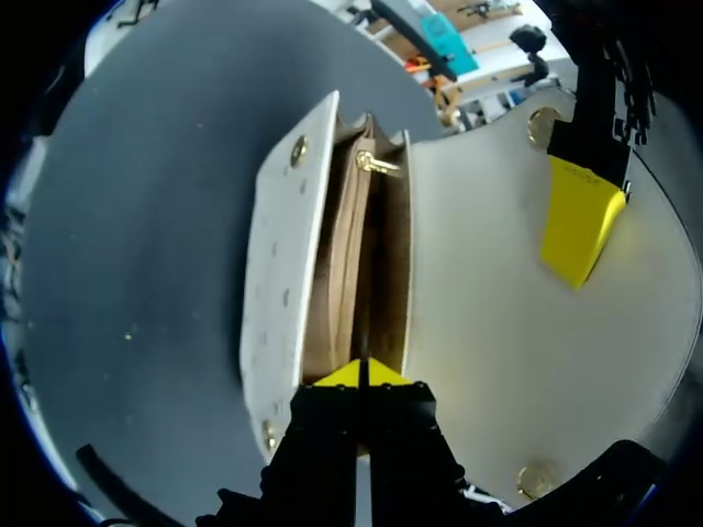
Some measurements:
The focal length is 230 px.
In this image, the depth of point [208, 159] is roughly 6.1 in.
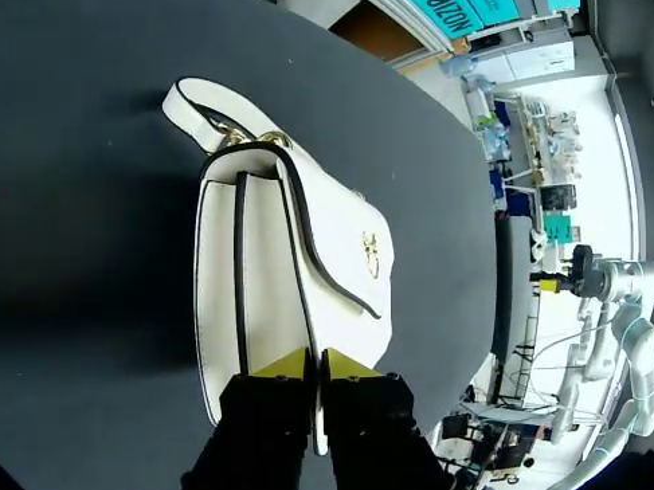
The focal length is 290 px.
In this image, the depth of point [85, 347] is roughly 5.0 in.
